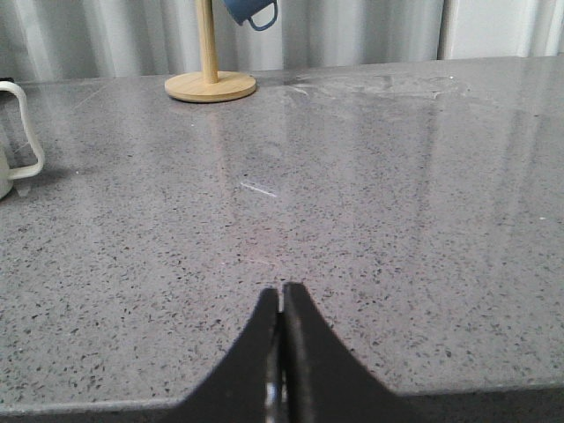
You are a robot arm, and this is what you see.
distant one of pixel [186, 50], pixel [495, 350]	pixel [186, 50]
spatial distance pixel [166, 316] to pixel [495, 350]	0.152 m
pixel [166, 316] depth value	0.215 m
